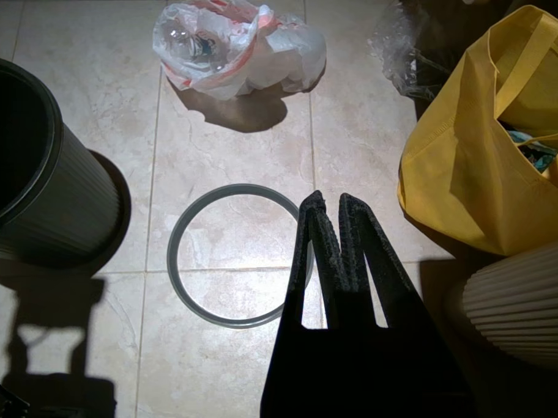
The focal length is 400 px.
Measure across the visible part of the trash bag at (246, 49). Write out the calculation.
Physical size ≈ 38.4 cm
Opposite edges: (154, 49), (325, 49)
Size in pixels = 325 - 154 = 171 px
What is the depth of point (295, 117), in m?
0.942
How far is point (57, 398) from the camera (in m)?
0.681
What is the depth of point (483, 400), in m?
0.733
